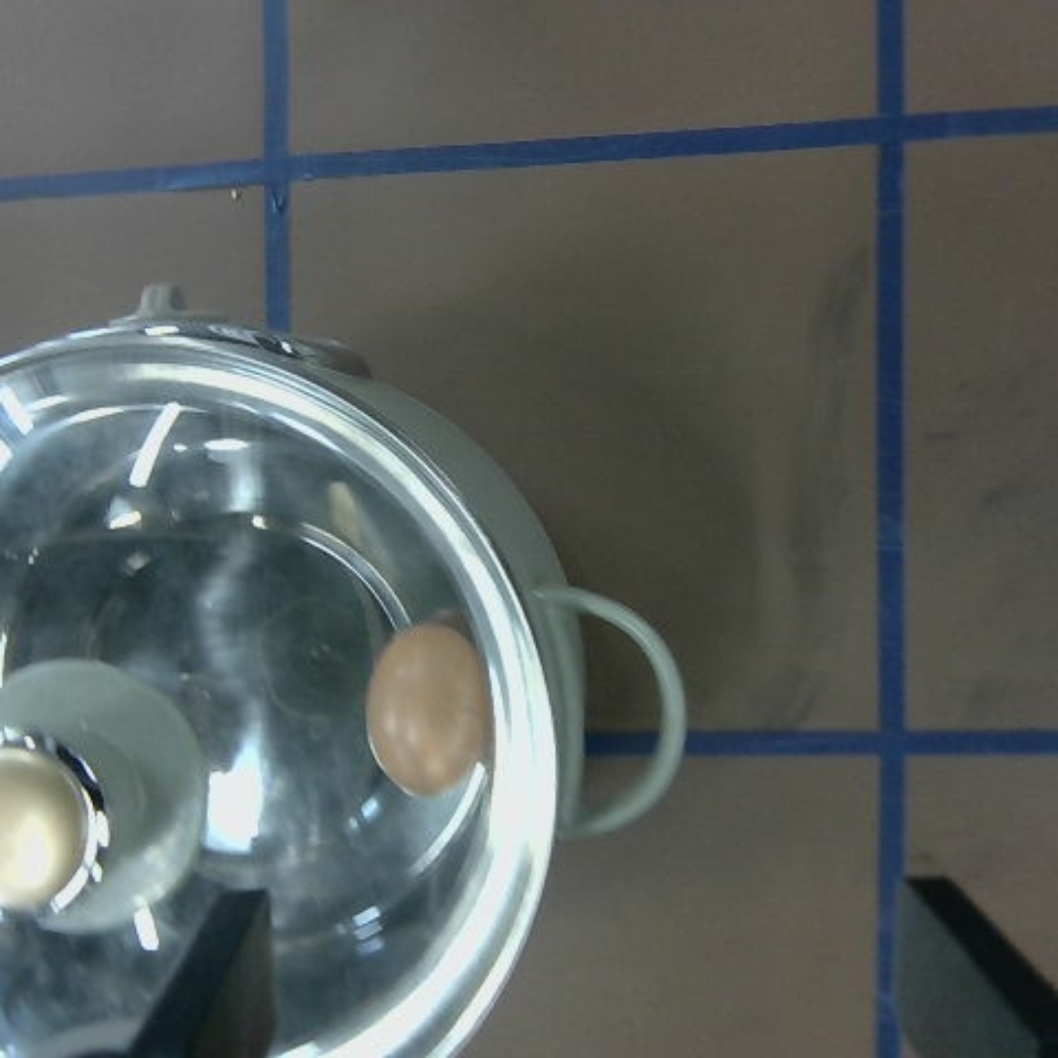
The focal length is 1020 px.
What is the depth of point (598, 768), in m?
0.409
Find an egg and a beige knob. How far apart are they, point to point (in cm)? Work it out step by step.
Egg: pixel (428, 693), depth ≈ 33.8 cm
Beige knob: pixel (12, 814), depth ≈ 21.9 cm
Offset across the image ≈ 8.1 cm
Depth offset = 33.8 - 21.9 = 11.9 cm
Straight-line distance = √(offset across the image² + depth offset²) = √(8.1² + 11.9²) = 14.4 cm
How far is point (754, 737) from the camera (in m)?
0.402
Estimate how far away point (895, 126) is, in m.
0.389
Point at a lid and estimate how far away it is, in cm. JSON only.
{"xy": [100, 605], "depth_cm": 36.9}
